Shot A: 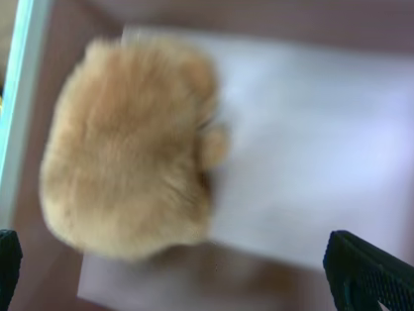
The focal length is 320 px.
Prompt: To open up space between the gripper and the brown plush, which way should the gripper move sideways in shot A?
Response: right

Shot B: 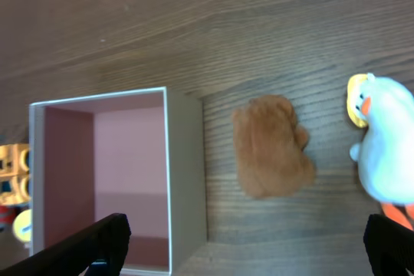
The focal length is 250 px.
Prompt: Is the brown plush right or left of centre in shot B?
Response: right

